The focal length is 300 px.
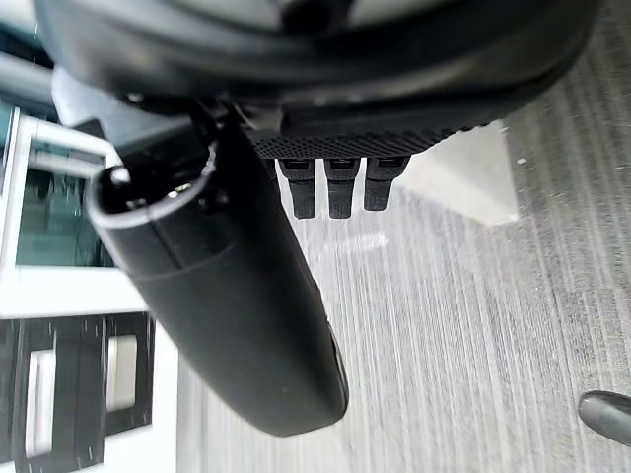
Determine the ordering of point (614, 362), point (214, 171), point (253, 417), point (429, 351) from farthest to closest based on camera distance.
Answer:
point (429, 351), point (614, 362), point (253, 417), point (214, 171)

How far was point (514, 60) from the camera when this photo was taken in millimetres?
49

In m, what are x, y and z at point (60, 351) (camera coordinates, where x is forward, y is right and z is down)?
(1.201, -1.043, 0.443)

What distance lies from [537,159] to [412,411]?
0.58 m

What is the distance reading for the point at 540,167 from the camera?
0.53m

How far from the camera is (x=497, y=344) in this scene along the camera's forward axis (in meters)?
0.56

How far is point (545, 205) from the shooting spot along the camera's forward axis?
20.49 inches

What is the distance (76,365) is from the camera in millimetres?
1228

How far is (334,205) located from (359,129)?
0.12 metres

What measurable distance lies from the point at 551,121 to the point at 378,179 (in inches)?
22.47

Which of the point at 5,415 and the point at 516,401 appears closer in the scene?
the point at 516,401

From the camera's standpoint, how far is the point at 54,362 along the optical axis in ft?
3.87

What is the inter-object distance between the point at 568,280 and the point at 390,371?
0.41m

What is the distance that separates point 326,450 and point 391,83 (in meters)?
1.00

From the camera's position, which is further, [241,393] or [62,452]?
[62,452]

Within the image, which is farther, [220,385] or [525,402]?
[525,402]

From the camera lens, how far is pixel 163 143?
5.0cm

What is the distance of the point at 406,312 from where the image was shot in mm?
702

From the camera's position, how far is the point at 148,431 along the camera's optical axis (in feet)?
4.45

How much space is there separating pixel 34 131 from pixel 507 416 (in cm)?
192.9

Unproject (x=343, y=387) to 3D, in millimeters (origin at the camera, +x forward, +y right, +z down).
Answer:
(82, 7, 40)

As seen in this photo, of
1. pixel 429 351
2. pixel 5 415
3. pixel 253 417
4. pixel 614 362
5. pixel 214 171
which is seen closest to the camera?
pixel 214 171

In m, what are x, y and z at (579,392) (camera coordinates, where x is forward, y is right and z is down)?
(0.472, 0.419, 0.243)
